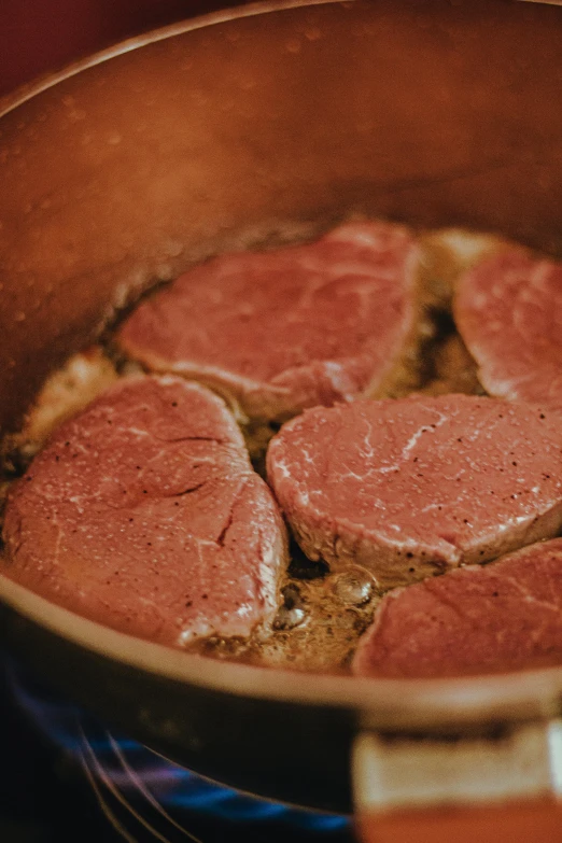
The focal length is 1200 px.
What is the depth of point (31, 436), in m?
0.366
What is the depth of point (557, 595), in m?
0.310
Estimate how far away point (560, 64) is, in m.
0.386
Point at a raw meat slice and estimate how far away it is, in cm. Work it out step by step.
Location: (289, 322)
Opposite edges: (123, 350), (413, 296)
Size in the image = √((413 - 123)² + (350 - 296)²) = 295 px
Actual size ≈ 9.5 cm
Depth = focal length × actual size / size in the image = 1200 × 9.5 / 295 = 38.6 cm
